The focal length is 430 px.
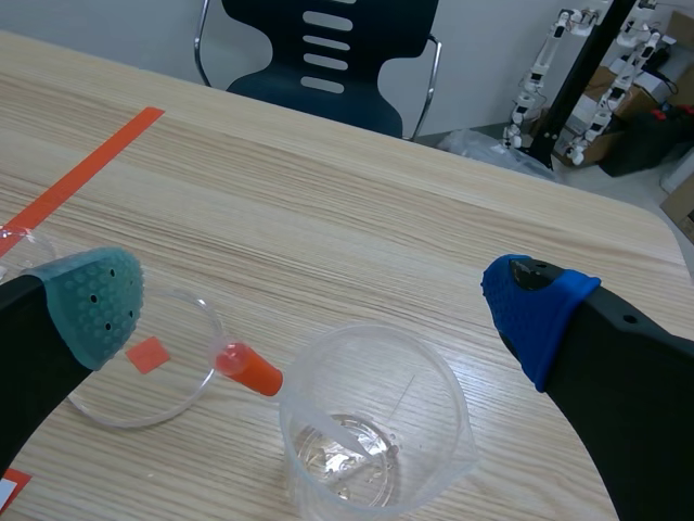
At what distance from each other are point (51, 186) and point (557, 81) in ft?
5.442

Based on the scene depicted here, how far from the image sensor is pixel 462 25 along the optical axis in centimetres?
130.3

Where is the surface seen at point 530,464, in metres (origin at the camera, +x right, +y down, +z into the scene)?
(0.106, 0.124, 0.252)

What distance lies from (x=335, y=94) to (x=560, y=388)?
1.030 meters

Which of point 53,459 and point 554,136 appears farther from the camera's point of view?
point 554,136

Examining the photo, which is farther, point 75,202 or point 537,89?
point 537,89

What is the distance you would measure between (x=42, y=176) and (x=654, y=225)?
0.557 meters

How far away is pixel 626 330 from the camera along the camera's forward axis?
0.073 m

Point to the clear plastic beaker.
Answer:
[380, 447]

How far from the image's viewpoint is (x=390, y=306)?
0.310m

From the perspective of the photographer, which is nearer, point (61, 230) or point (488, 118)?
point (61, 230)

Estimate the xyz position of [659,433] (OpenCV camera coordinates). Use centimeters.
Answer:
(4.9, 2.8, 6.8)

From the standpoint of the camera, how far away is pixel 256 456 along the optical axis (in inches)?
9.21

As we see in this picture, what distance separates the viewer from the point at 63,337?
8.4cm

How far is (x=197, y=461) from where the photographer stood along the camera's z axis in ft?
0.748

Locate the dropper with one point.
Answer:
[252,370]

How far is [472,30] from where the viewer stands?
52.53 inches

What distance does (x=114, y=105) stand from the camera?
418 millimetres

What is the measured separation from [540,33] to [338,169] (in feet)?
4.620
